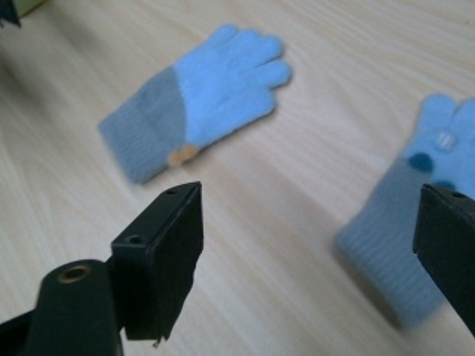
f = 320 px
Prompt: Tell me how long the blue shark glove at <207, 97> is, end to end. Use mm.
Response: Around 134 mm

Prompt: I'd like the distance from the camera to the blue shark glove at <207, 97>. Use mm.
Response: Around 214 mm

